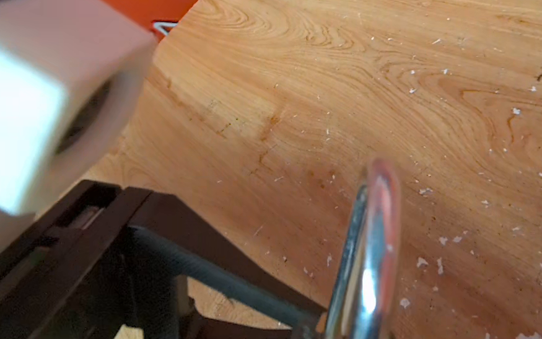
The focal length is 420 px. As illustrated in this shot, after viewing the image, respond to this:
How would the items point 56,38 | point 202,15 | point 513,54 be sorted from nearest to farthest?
point 56,38
point 513,54
point 202,15

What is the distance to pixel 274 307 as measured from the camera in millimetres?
145

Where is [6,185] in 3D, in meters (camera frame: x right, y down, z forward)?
(-0.042, 0.002, 0.078)

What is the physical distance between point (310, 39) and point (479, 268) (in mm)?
268

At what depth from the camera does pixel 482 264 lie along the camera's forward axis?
0.718 ft

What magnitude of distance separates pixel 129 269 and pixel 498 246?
180 millimetres

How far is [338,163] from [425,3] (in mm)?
158

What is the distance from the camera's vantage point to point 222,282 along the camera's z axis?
0.479 ft

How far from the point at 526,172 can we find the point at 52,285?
22.5 cm

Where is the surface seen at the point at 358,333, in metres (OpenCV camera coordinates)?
(0.015, 0.024, 0.070)

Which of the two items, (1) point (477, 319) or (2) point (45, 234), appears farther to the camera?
(1) point (477, 319)

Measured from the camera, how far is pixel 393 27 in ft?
1.14

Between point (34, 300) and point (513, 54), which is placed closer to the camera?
point (34, 300)

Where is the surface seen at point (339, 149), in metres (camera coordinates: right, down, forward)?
(0.054, -0.016, 0.319)

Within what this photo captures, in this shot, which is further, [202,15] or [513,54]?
[202,15]

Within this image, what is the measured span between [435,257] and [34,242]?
19.0 centimetres

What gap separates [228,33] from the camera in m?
0.52

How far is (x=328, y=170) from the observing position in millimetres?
317

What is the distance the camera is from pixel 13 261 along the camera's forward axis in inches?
5.36

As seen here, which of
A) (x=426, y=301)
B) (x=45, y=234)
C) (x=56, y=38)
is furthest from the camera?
(x=426, y=301)

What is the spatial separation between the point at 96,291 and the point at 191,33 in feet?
1.62

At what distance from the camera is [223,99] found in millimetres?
451

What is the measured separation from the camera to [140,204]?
0.507 ft
